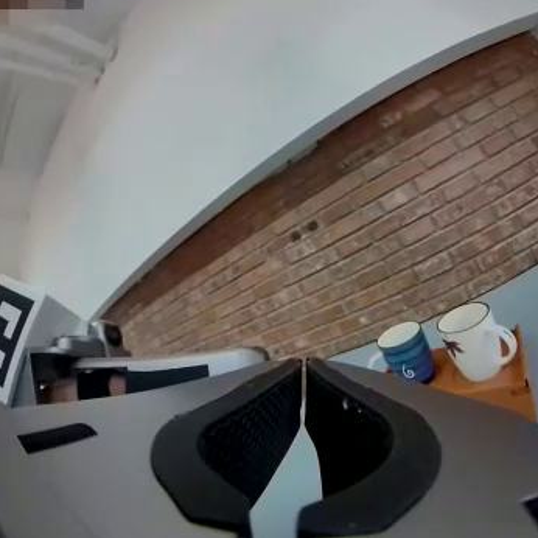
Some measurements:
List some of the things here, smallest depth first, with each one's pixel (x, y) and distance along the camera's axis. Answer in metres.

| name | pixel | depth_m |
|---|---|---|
| white mug | [479, 347] | 0.248 |
| blue mug | [405, 349] | 0.319 |

